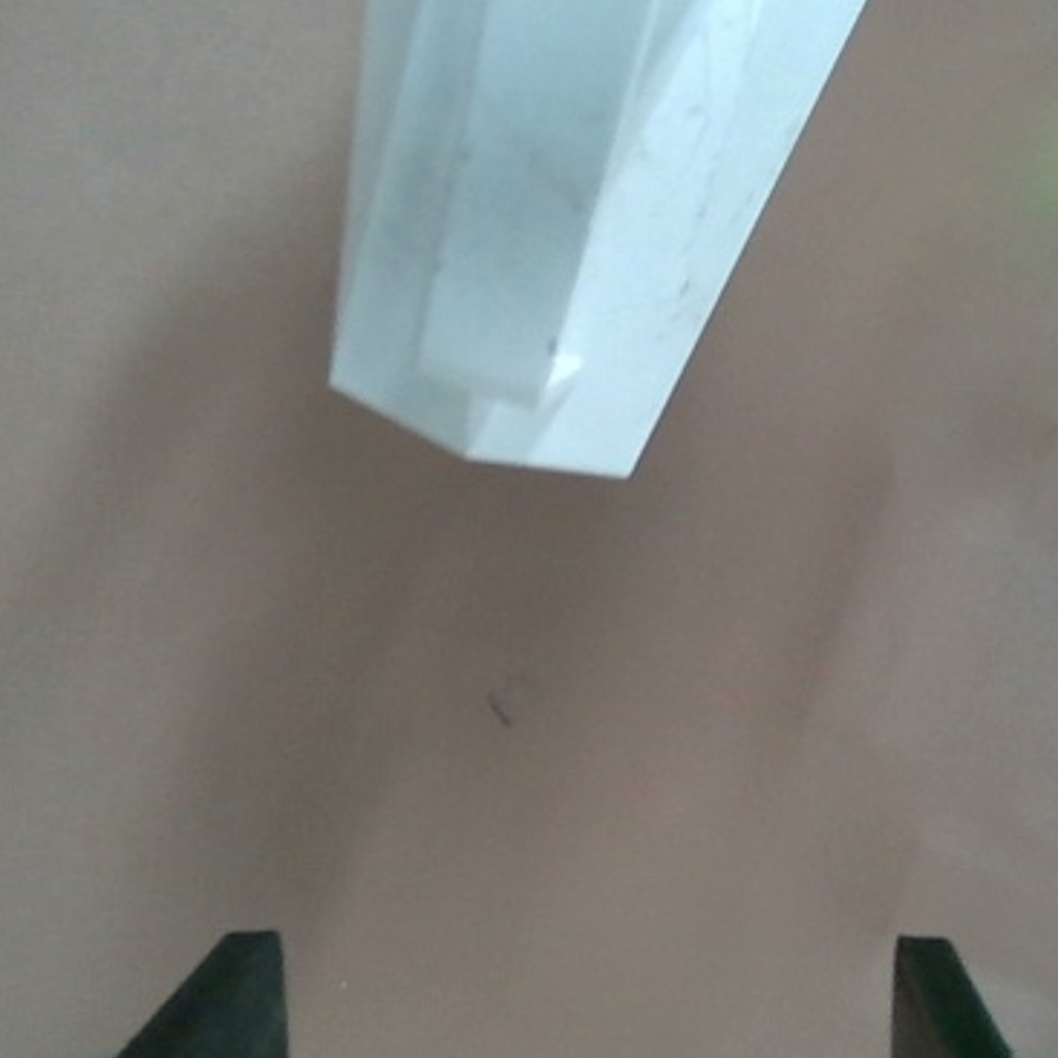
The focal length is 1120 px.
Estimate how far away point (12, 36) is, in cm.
46.7
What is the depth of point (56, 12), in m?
0.475
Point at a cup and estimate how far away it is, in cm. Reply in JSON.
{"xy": [595, 162], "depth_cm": 18.9}
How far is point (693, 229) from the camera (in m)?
0.223
